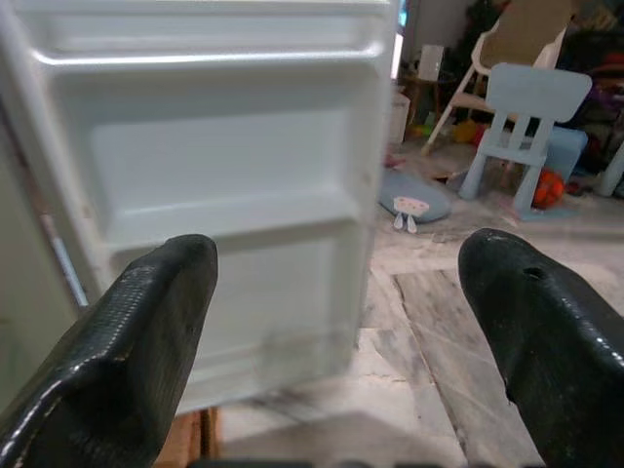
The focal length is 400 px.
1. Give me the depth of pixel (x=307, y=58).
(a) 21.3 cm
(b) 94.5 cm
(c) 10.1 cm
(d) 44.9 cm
d
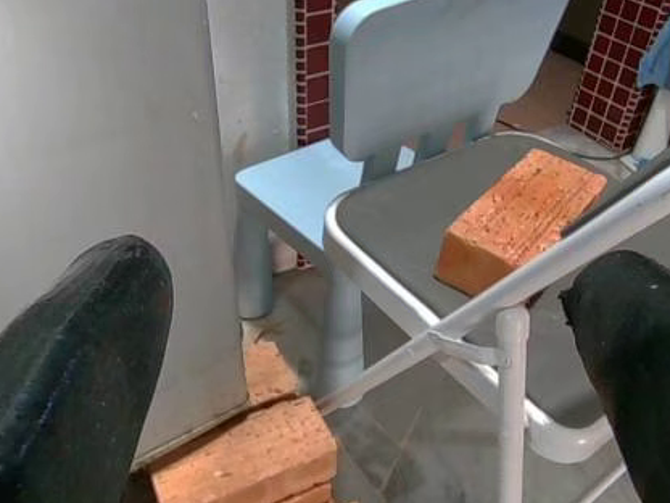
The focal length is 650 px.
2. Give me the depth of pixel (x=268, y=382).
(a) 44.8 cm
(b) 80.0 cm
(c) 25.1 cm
b
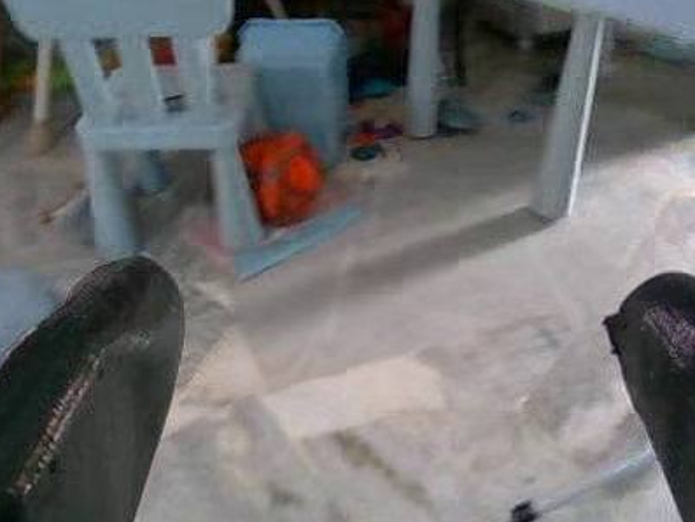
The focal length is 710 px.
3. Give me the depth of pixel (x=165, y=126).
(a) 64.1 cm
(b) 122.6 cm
b
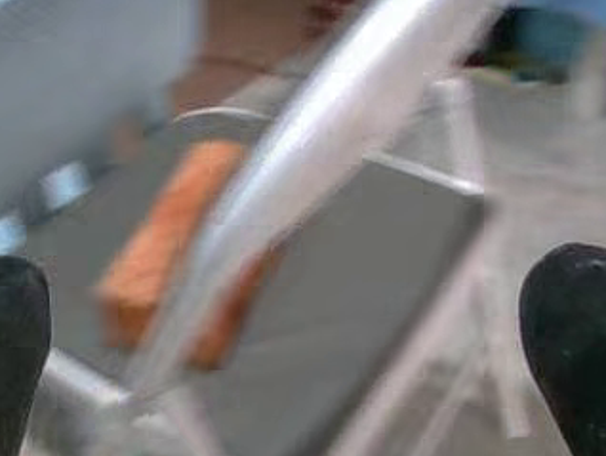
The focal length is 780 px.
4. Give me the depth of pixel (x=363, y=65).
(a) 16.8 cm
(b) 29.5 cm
b
